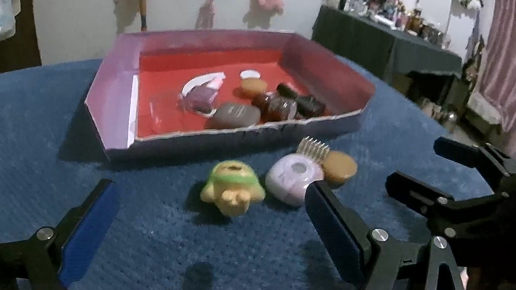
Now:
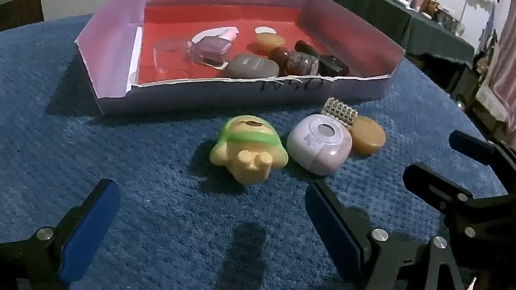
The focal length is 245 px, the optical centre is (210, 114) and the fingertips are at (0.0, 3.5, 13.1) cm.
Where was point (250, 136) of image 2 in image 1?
[231, 179]
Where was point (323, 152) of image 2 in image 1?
[295, 187]
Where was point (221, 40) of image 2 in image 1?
[209, 90]
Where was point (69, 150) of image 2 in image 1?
[82, 192]
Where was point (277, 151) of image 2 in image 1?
[255, 189]
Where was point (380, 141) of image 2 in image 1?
[352, 172]
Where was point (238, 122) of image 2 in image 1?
[222, 167]
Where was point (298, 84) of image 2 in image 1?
[275, 130]
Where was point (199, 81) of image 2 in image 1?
[189, 134]
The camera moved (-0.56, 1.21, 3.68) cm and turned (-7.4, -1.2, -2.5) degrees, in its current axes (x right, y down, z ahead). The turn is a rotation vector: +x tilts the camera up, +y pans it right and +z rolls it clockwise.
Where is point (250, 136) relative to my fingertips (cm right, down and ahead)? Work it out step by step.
In image 1: (231, 179)
Lens distortion: small
Without the rotation = (231, 179) rotated by (7.4, 1.2, 2.5) degrees = (233, 147)
Disparity in x = 233 - 250 = -17 px
Pixels from centre = 233 - 210 = 23 px
Depth = (focal length * move right - pixels from centre * move ahead) / disparity = (245 * (-0.56) - 23 * 3.68) / (-17) = (-137.2 - 84.64) / (-17) = -221.84 / (-17) = 13.0 cm
Right of the camera = (x - centre x) * depth / focal length = (250 - 210) * 13.0 / 245 = 2.1 cm
Down from the camera = (y - centre y) * depth / focal length = (136 - 114) * 13.0 / 245 = 1.2 cm
Offset = (right, down, depth) - fingertips = (2.1, 1.2, 13.0) - (0.0, 3.5, 13.1) = (2.1, -2.3, -0.1) cm
Between the fingers? no
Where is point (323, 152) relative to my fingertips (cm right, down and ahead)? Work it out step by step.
In image 1: (295, 187)
Lens distortion: too large to triangulate
Depth: about 14.9 cm
Right of the camera: about 7.5 cm
Down from the camera: about 2.5 cm
Offset = (right, down, depth) - fingertips = (7.5, 2.5, 14.9) - (0.0, 3.5, 13.1) = (7.5, -1.0, 1.8) cm
Between the fingers? no
